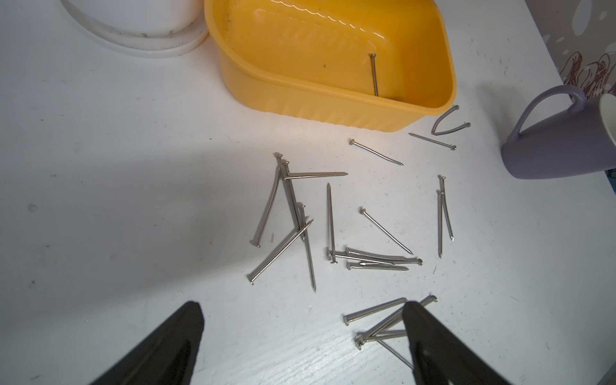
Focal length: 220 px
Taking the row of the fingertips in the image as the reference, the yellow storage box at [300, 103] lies above it.
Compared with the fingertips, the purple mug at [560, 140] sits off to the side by 12.3 inches right.
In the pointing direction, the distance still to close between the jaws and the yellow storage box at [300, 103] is 5.7 inches.
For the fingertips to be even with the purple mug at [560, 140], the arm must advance 7.8 inches.
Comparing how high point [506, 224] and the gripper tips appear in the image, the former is higher.
